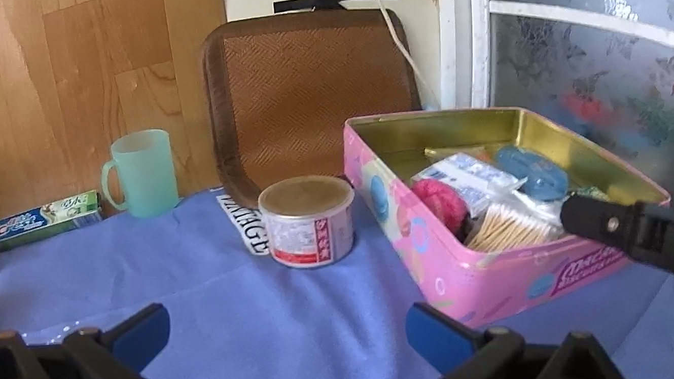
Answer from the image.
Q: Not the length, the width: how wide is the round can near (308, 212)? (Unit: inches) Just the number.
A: 2.9
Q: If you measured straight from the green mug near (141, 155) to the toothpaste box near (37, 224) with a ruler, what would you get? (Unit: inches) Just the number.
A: 7.5
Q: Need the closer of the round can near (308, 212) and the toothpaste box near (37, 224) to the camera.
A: round can
